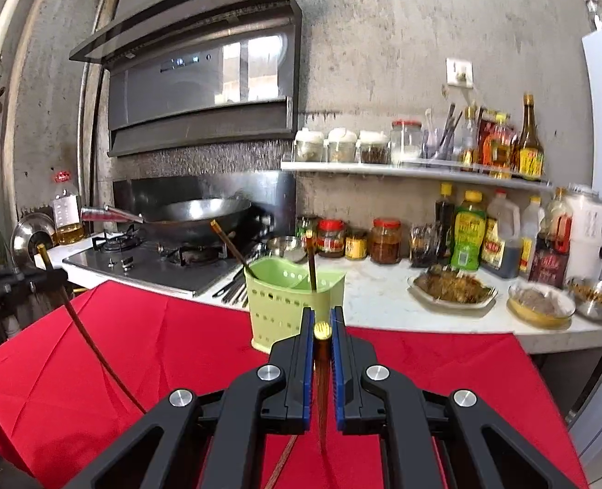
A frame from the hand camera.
The point at (359, 171) and the green utensil holder at (279, 301): which is further from the camera?
point at (359, 171)

distance camera the point at (544, 117)
I need it in mm. Roughly is fine. Digits only.
606

i need the depth for the point at (98, 252)
I need it in mm. Roughly is fine. Digits only.
884

Camera distance of the point at (241, 33)? I need it in mm. Roughly is fine. Digits only.
748

How far off is the point at (329, 147) from whoever took this picture? I need it in mm. Roughly is fine. Digits only.
773

how far is it the green utensil holder at (279, 301) to the point at (229, 56)
I need it in mm. Roughly is fine. Digits only.
843

How much distance separates the camera from the point at (229, 56)? I need it in mm. Roughly is fine. Digits only.
785

